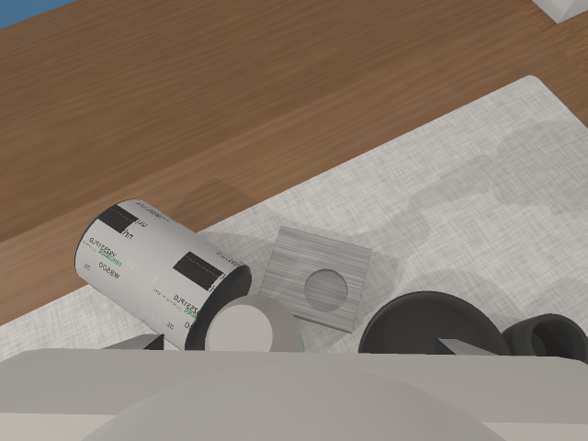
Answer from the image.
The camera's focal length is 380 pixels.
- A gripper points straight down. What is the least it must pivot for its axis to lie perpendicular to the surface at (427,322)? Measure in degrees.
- 0 degrees
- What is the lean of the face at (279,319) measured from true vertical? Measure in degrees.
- 29 degrees
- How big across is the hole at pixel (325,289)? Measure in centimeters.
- 3 cm
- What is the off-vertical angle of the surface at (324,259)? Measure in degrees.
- 90 degrees
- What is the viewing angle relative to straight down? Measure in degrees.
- 22 degrees
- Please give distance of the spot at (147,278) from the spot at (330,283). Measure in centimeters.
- 14 cm
